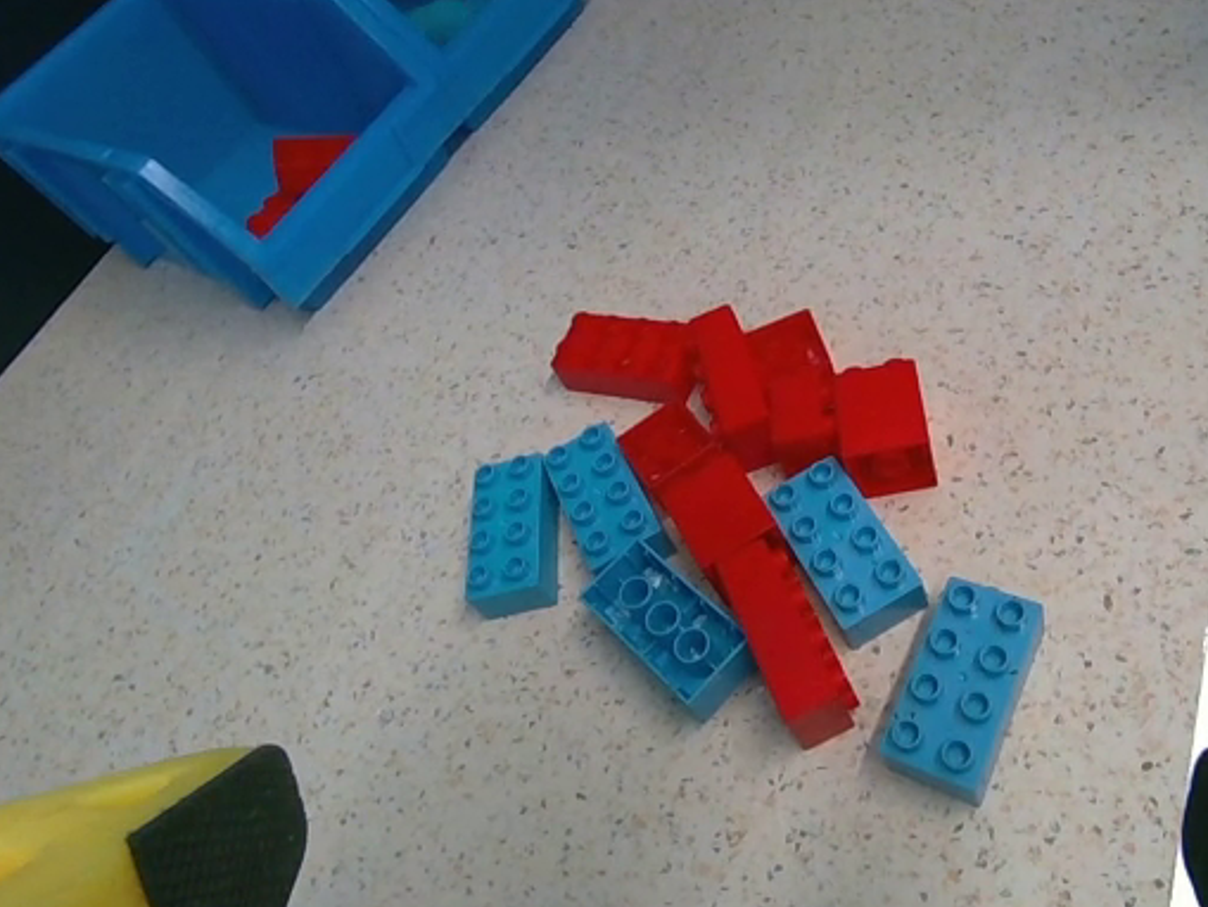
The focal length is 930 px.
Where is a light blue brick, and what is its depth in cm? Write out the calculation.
Location: (604, 504)
Opposite edges: (569, 519), (639, 484)
Size in the image = √((639 − 569)² + (519 − 484)²) = 78 px
Real size ≈ 3.1 cm
Distance from the camera = focal length × real size / size in the image = 930 × 3.1 / 78 = 37.0 cm
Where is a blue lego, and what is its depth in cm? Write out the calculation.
Location: (974, 654)
Opposite edges: (926, 782), (996, 590)
Size in the image = √((996 − 926)² + (782 − 590)²) = 204 px
Real size ≈ 6.5 cm
Distance from the camera = focal length × real size / size in the image = 930 × 6.5 / 204 = 29.6 cm
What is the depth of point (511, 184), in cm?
53.7
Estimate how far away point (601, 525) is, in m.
0.361
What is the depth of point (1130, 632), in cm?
29.9
